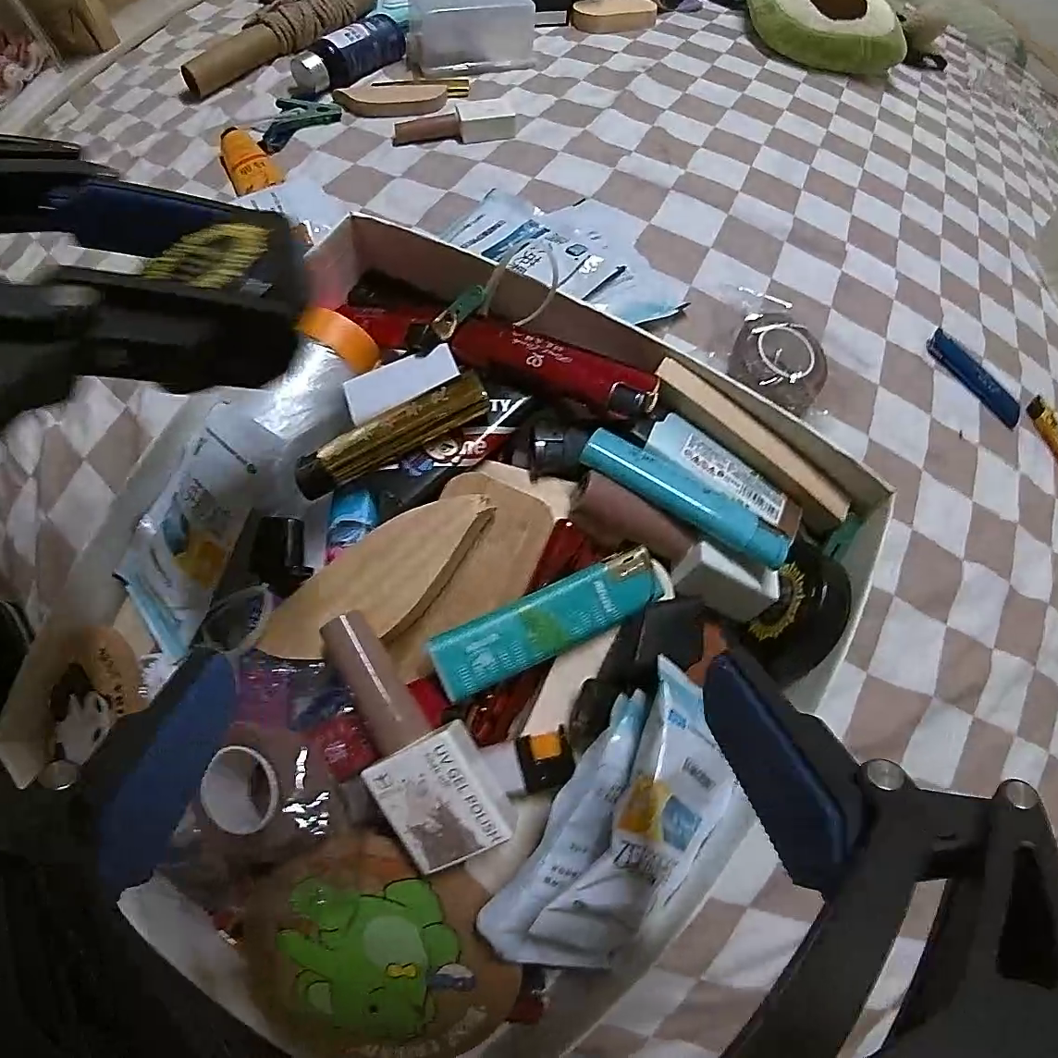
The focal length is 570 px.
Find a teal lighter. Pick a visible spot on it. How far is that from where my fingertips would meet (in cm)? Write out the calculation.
Where the fingertips would meet: pixel (477, 649), depth: about 12.9 cm
Teal lighter: pixel (485, 650), depth: about 17.3 cm
Forward = object depth - fingertip depth = 17.3 - 12.9 = 4.4 cm
Right of the fingertips: about 0.3 cm
Down from the fingertips: about 1.3 cm
Distance = sqrt(forward^2 + right^2 + down^2) = sqrt(4.4^2 + 0.3^2 + 1.3^2) = 4.6 cm
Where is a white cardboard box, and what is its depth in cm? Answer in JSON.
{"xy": [418, 258], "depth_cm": 24.5}
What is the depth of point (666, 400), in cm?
20.8
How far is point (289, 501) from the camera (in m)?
0.219
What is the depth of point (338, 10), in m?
0.386
